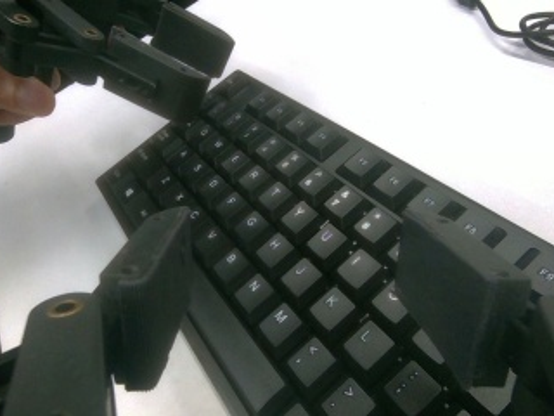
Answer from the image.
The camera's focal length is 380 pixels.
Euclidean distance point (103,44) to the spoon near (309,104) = not in the image
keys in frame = yes
